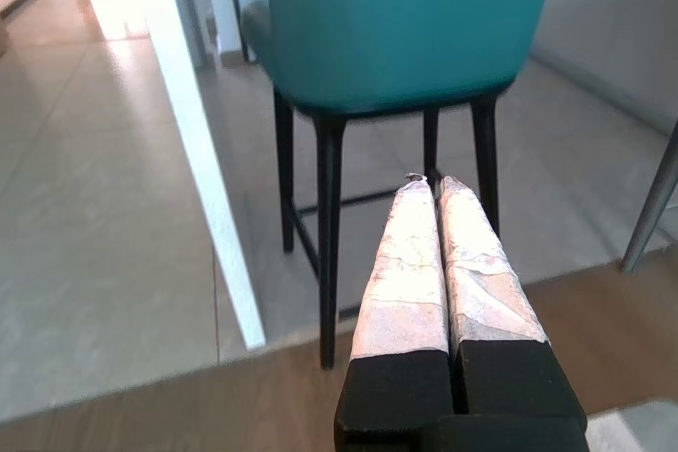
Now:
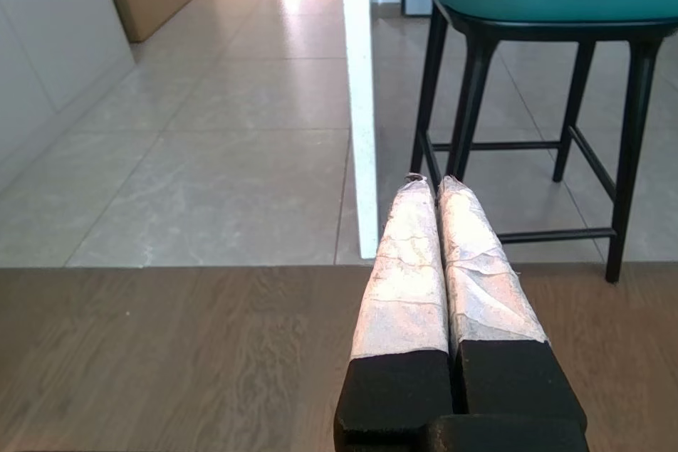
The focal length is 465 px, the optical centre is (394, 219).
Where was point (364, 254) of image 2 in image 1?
[250, 343]
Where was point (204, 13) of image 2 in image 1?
[9, 83]
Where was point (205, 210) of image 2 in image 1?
[49, 332]
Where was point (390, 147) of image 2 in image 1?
[258, 212]
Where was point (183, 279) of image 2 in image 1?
[32, 430]
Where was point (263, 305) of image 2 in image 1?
[143, 436]
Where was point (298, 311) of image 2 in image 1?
[186, 432]
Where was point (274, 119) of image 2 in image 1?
[120, 201]
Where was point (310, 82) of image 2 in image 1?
[156, 150]
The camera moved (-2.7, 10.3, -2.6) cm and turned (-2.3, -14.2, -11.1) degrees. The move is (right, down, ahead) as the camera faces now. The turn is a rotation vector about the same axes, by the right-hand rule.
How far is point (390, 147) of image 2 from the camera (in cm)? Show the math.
In image 1: (258, 212)
Lens distortion: small
Corrected for the turn = (258, 212) rotated by (2.3, 14.2, 11.1) degrees = (382, 180)
Disparity in y = 180 − 147 = 33 px
Pixels from centre = 180 − 219 = -39 px
Depth = (focal length × move down − pixels from centre × move ahead) ÷ disparity = (465 × 10.3 − (-39) × (-2.6)) ÷ 33 = (4789.5 − 101.4) ÷ 33 = 4688.1 ÷ 33 = 142.1 cm
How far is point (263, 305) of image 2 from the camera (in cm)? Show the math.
In image 1: (143, 436)
Lens distortion: small
Corrected for the turn = (143, 436) rotated by (2.3, 14.2, 11.1) degrees = (249, 358)
Disparity in y = 358 − 305 = 53 px
Pixels from centre = 358 − 219 = 139 px
Depth = (focal length × move down − pixels from centre × move ahead) ÷ disparity = (465 × 10.3 − 139 × (-2.6)) ÷ 53 = (4789.5 − (-361.4)) ÷ 53 = 5150.9 ÷ 53 = 97.2 cm
